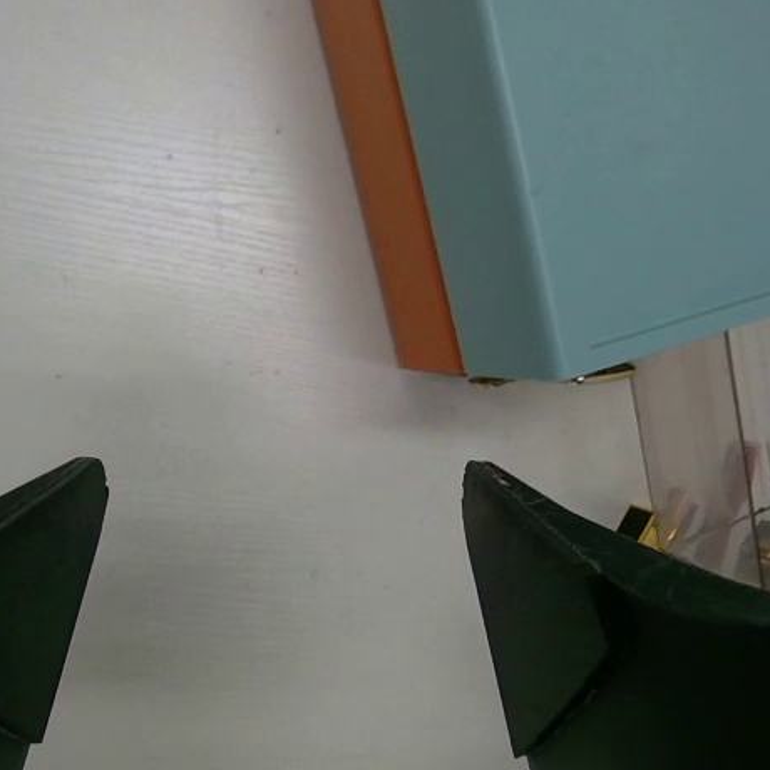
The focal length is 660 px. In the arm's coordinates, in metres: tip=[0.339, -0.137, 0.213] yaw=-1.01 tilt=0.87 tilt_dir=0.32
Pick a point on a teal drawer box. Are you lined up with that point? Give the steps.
Teal drawer box: pixel (635, 156)
Spot straight below the gripper: (191, 416)
Gap right in the image: about 0.142 m
Gap up in the image: about 0.101 m
Image right, in the arm's axes = (cos(yaw), sin(yaw)) = (cos(-1.01), sin(-1.01)) = (0.532, -0.847)
Image up, in the arm's axes = (-sin(yaw), cos(yaw)) = (0.847, 0.532)
Move = gap right * image right + gap up * image up = 0.142 * (0.532, -0.847) + 0.101 * (0.847, 0.532) = (0.161, -0.067) m
Goal = tip + move = (0.339, -0.137) + (0.161, -0.067) = (0.500, -0.204) m
Distance to move = sqrt(0.161^2 + (-0.067)^2) = 0.174 m
Lined up (within 0.02 m)? 0.174 >= 0.02, so no
